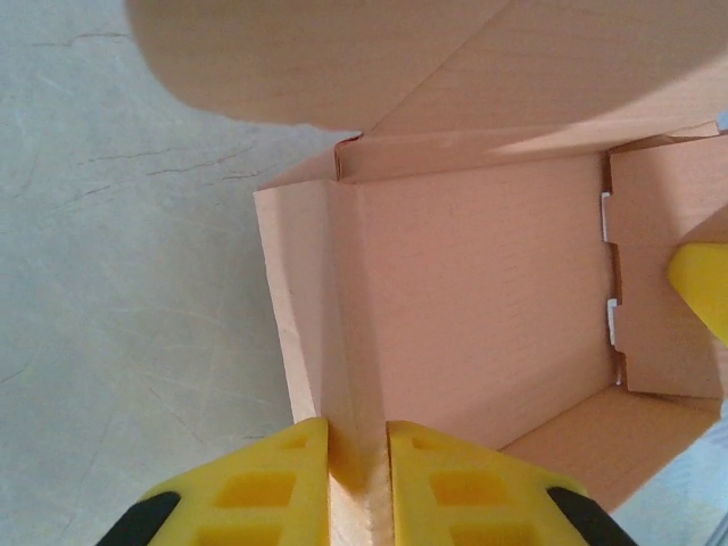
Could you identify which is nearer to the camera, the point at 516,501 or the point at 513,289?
the point at 516,501

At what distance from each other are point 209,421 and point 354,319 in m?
0.066

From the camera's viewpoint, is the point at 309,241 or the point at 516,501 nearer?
the point at 516,501

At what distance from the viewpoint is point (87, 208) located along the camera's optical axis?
103 mm

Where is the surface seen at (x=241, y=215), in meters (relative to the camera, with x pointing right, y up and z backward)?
(-0.032, 0.016, -0.125)

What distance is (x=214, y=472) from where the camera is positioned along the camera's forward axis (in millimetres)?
68

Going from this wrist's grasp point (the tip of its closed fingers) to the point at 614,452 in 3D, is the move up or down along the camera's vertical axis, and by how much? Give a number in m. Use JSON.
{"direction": "down", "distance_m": 0.023}

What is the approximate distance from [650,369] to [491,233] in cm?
9.5

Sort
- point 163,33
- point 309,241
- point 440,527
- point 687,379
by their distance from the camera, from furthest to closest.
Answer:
point 687,379 > point 163,33 > point 309,241 > point 440,527

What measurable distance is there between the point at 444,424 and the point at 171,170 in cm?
10.8

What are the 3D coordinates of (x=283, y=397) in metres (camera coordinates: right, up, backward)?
(-0.023, -0.038, -0.137)

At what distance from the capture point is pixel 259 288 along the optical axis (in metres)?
0.130

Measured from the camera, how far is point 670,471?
34.1cm

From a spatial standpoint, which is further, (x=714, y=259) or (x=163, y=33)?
(x=714, y=259)

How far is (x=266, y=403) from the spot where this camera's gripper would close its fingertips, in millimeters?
50

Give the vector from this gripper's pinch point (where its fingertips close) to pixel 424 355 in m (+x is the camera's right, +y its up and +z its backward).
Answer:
(0.019, 0.011, -0.038)

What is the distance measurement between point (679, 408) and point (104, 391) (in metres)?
0.197

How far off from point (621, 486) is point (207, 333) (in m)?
0.127

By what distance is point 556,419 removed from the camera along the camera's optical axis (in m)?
0.168

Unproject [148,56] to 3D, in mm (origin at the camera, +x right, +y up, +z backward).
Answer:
(-51, 53, -108)

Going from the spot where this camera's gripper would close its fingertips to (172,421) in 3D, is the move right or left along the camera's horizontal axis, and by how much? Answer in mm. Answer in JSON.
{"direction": "left", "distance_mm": 50}

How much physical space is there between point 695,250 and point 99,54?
0.631 feet

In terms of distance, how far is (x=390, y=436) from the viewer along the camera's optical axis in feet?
0.267

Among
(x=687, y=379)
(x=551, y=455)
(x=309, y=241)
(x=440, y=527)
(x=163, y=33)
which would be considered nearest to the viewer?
(x=440, y=527)

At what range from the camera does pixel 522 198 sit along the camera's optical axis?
6.02 inches

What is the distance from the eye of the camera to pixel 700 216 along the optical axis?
0.519 ft

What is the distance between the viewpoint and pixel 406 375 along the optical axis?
0.419 ft
